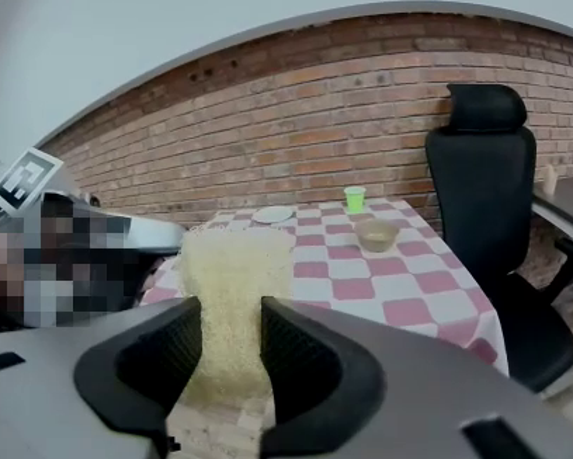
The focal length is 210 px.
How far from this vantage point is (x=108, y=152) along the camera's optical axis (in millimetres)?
944

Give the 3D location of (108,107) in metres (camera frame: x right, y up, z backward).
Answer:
(-0.991, 0.688, -0.807)

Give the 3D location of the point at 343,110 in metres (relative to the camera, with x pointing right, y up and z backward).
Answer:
(0.240, 0.449, -0.762)

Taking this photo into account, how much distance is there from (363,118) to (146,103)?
3.356ft

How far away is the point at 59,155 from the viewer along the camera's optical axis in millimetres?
992

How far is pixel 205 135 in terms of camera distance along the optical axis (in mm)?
856

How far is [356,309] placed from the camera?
0.431 metres

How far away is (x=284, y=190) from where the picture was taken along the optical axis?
0.936 m

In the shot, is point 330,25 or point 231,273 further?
point 330,25

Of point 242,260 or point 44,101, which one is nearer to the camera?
point 242,260

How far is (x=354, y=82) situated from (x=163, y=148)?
0.934 meters

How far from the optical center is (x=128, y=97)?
780mm

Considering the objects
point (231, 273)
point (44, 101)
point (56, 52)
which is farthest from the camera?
point (44, 101)

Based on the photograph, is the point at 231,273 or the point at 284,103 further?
the point at 284,103

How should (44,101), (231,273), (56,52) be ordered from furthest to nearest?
(44,101), (56,52), (231,273)

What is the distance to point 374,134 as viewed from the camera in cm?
79.2

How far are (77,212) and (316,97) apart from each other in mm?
859

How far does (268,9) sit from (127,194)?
49.03 inches

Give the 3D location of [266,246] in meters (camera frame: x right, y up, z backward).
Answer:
(-0.012, -0.011, -0.134)

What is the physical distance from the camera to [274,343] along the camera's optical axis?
9.9cm

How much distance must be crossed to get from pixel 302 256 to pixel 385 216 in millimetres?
353

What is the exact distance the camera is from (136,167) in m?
0.972

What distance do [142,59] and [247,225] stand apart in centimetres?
85.0
